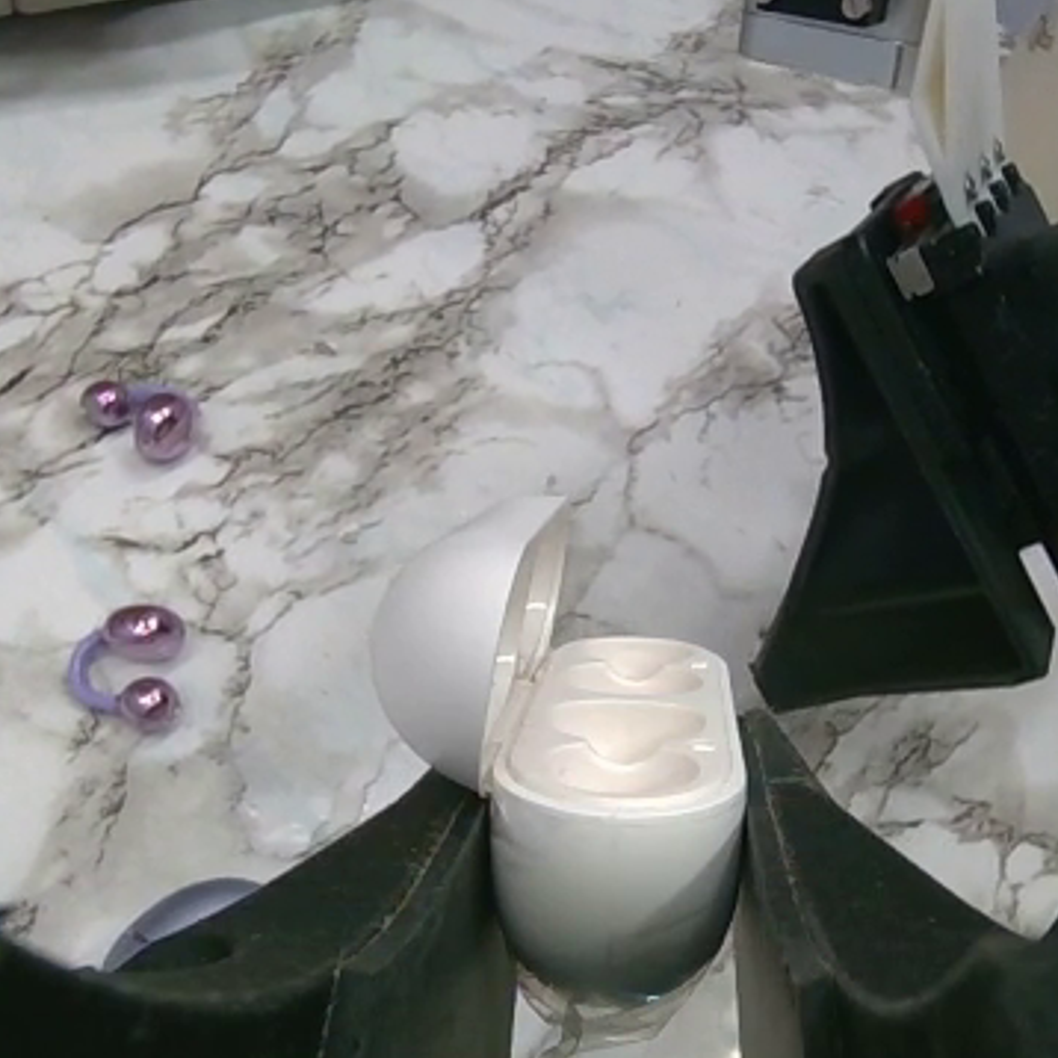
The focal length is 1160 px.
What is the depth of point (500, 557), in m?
0.111
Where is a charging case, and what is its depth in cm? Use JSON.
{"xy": [601, 743], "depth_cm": 11.5}
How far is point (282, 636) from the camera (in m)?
0.300
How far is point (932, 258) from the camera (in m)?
0.216
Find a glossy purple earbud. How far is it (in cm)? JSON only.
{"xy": [161, 418], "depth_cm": 30.8}
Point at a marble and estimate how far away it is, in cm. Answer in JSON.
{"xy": [456, 223], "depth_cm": 40.7}
